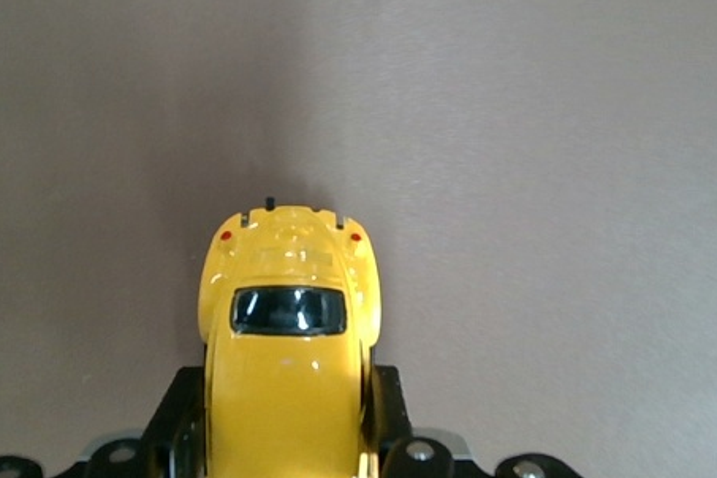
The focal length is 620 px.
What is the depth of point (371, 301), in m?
0.150
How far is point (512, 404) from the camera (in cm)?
20.2
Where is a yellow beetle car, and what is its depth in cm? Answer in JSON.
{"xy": [290, 284], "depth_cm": 13.7}
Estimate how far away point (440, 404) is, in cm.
20.0
